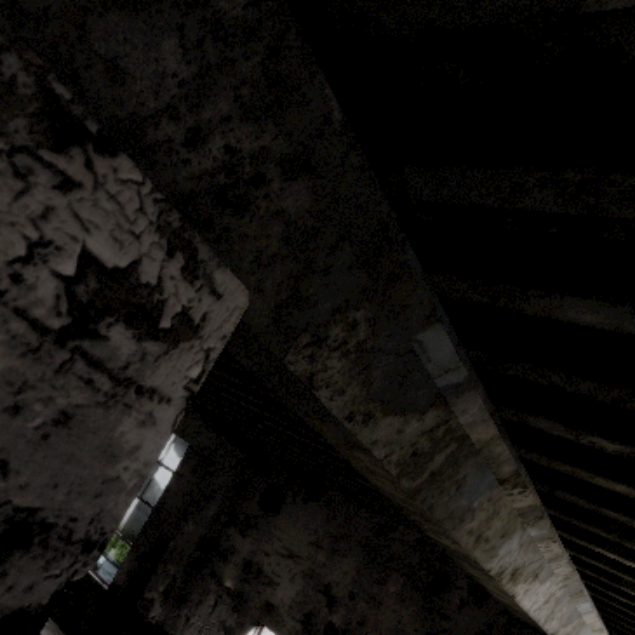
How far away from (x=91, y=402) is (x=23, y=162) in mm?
376

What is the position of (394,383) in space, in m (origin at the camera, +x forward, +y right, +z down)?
(1.81, 0.23, 0.19)

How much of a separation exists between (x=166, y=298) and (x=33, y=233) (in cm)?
26

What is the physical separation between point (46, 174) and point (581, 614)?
5.95m

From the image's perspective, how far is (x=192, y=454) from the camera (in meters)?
11.8

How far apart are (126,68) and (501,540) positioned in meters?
3.04

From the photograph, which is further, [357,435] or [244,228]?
[357,435]

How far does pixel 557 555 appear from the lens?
3.83 meters

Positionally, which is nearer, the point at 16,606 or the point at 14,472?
the point at 14,472

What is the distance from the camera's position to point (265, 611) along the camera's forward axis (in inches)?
379

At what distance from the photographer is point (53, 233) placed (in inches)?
28.6

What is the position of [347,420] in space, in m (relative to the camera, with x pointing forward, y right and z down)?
(1.76, 0.08, 0.30)

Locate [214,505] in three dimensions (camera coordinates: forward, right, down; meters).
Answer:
(10.68, -1.95, 3.39)

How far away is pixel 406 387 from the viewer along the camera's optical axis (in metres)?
1.86

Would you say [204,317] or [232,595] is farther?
[232,595]

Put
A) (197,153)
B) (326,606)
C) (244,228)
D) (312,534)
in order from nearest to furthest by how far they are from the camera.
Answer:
(197,153), (244,228), (326,606), (312,534)

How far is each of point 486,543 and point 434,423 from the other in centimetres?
128

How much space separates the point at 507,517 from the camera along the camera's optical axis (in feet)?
9.98

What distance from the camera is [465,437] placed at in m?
2.30

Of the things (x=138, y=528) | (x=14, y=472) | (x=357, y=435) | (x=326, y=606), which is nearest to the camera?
(x=14, y=472)

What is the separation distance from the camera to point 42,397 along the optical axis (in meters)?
0.78

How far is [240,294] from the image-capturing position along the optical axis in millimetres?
1063

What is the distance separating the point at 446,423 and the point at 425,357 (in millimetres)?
429
